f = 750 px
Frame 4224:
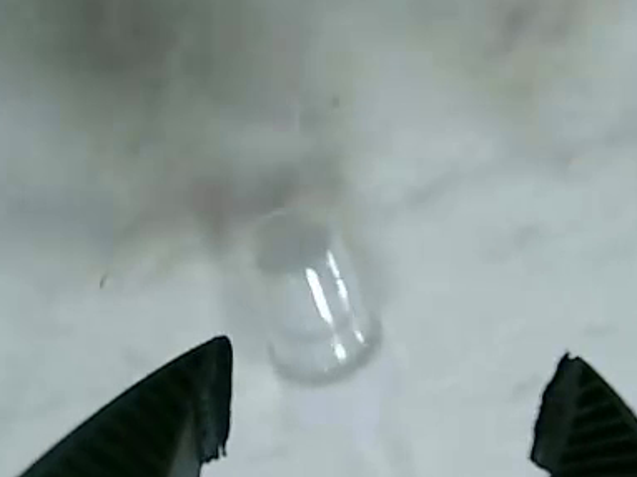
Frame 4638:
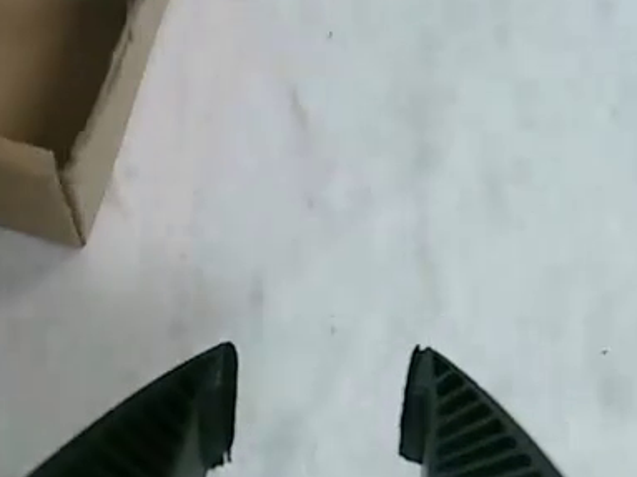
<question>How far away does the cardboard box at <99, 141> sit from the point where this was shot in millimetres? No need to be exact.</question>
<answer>162mm</answer>
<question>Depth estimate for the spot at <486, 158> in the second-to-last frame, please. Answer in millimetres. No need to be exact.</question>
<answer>158mm</answer>
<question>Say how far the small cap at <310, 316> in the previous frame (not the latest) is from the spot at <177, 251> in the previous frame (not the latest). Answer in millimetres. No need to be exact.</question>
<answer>38mm</answer>
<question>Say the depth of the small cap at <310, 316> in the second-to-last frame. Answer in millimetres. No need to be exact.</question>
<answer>171mm</answer>
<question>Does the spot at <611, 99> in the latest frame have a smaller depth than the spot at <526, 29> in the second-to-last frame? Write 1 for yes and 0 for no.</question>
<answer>0</answer>
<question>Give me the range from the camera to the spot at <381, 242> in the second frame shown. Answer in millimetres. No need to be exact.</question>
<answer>206mm</answer>
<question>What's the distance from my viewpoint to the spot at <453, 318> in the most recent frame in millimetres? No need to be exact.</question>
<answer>205mm</answer>
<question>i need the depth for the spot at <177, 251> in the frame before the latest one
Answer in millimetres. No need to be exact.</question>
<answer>149mm</answer>
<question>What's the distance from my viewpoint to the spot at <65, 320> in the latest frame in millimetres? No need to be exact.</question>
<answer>180mm</answer>
